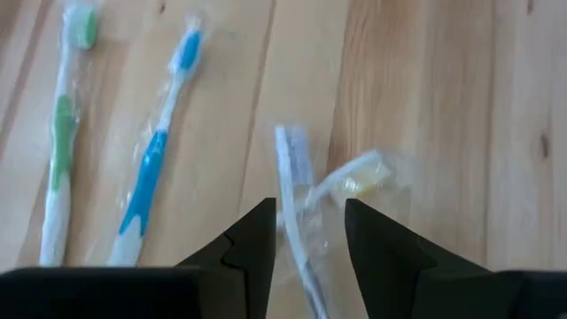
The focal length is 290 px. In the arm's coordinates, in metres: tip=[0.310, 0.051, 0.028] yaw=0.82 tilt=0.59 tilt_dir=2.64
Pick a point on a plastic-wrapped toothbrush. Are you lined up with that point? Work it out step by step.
Plastic-wrapped toothbrush: at (294, 162)
Going straight down, the gripper lands at: (316, 210)
Error right in the image ≈ -0.010 m
Error up in the image ≈ 0.024 m
Image right, in the arm's axes = (cos(yaw), sin(yaw)) = (cos(0.82), sin(0.82)) = (0.682, 0.731)
Image up, in the arm's axes = (-sin(yaw), cos(yaw)) = (-0.731, 0.682)
Move = error right × image right + error up × image up = -0.010 × (0.682, 0.731) + 0.024 × (-0.731, 0.682) = (-0.024, 0.009) m
New position = tip + move = (0.310, 0.051) + (-0.024, 0.009) = (0.286, 0.060) m
Length of the move = √((-0.024)² + 0.009²) = 0.026 m
Lined up (within 0.02 m)? 0.026 ≥ 0.02, so no
